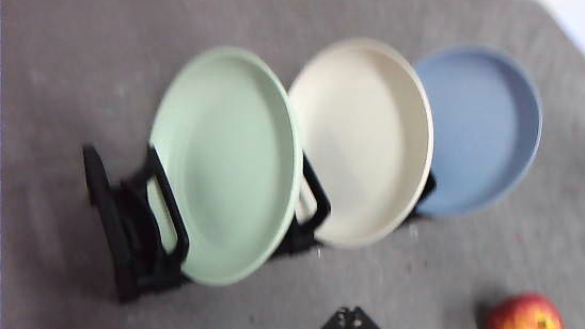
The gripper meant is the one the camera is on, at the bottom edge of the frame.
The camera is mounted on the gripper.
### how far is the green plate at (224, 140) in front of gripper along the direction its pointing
32.2 centimetres or so.

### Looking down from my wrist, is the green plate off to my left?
Yes

